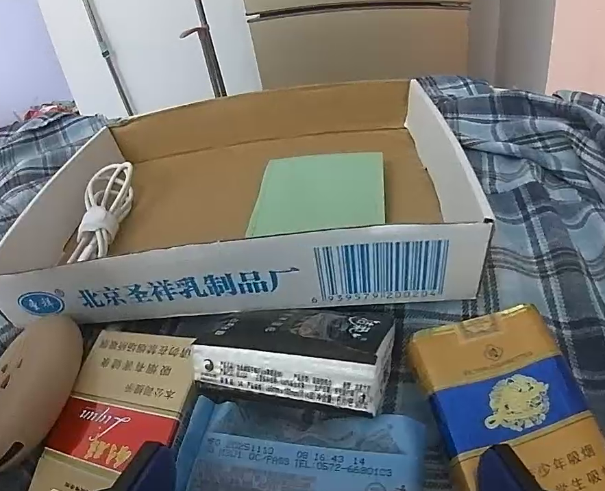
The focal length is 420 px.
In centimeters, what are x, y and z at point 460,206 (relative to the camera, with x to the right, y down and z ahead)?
(6.9, -1.9, 17.8)

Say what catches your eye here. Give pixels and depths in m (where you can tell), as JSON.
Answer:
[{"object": "open cardboard box", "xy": [256, 279], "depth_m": 0.159}, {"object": "white cable", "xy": [102, 211]}, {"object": "blue tissue packet", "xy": [311, 478], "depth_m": 0.103}, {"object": "black-and-white box", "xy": [297, 361], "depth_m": 0.125}, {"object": "red pack", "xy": [112, 423], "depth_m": 0.130}, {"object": "yellow-blue pack", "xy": [516, 416], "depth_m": 0.115}]

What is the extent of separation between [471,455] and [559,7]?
1.19 meters

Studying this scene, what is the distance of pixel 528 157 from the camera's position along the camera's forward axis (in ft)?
0.81

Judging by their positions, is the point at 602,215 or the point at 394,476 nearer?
the point at 394,476

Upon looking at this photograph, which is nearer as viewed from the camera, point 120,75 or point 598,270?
point 598,270

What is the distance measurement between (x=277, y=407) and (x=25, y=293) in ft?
0.45

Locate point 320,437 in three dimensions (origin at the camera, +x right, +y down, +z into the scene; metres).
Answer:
(0.005, 0.057, 0.116)

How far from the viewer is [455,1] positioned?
2.714 ft

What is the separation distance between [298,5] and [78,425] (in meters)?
1.00

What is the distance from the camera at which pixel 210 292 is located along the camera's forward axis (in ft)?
0.54

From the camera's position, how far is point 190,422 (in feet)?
0.42

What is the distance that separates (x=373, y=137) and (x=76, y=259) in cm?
21.1

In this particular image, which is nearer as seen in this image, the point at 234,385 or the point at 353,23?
the point at 234,385

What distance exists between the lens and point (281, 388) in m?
0.13

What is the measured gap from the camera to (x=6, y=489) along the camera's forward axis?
4.82 inches

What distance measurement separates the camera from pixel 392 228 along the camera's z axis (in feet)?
0.47

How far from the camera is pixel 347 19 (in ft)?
2.93
